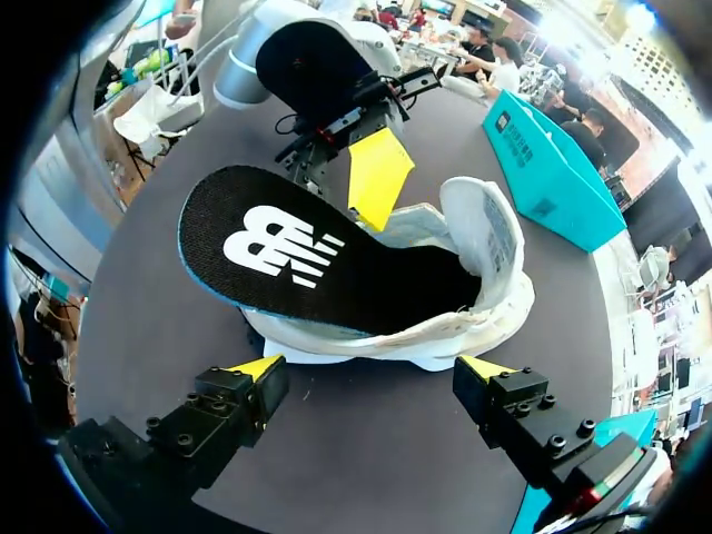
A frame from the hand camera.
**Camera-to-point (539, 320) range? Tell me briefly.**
Somewhere near 27.1 centimeters.

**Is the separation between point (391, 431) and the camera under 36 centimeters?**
Yes

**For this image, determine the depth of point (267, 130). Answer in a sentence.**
It's roughly 30.9 centimeters from the lens.

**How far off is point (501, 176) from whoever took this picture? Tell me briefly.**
40.2 centimeters from the camera.

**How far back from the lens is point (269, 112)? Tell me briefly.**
33.4 centimeters.

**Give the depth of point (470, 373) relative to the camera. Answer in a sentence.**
I'd say 8.9 centimeters.

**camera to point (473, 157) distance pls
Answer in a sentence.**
It's about 40.4 centimeters away.

